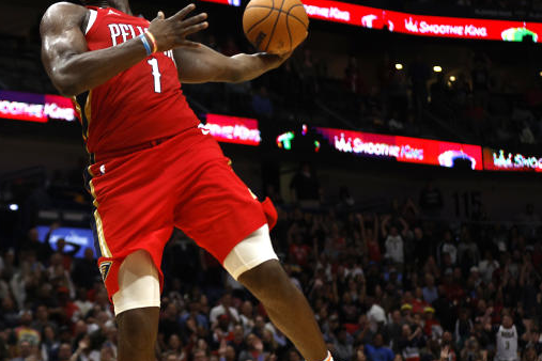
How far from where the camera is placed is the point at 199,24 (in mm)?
4443

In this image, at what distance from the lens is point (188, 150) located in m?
4.78

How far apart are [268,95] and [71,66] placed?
22.2m

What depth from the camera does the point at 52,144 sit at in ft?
86.2

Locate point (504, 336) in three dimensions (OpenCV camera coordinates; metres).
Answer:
(3.31, 2.23, 18.27)

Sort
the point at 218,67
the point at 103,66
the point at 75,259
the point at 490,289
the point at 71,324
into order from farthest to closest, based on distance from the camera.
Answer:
the point at 490,289 → the point at 75,259 → the point at 71,324 → the point at 218,67 → the point at 103,66

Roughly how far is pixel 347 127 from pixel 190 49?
2230 centimetres

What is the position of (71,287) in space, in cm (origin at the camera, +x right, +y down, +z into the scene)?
(-269, 144, 1685)

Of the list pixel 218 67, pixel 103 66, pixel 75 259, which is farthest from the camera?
pixel 75 259

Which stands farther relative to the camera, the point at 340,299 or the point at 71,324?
the point at 340,299

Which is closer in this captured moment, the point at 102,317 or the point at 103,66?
the point at 103,66

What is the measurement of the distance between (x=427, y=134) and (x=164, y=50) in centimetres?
2464

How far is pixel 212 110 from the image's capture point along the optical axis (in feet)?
82.5

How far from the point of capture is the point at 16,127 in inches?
941

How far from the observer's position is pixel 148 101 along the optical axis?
474cm

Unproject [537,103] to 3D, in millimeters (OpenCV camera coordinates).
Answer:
(6449, -1877, 31369)

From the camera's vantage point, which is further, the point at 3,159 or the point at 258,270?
the point at 3,159

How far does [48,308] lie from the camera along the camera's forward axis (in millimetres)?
16013

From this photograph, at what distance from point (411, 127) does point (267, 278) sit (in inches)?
951

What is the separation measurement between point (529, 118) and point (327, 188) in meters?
5.14

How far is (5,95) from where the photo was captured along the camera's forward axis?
22.7m

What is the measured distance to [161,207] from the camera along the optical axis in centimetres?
465

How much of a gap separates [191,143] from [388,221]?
65.4 ft
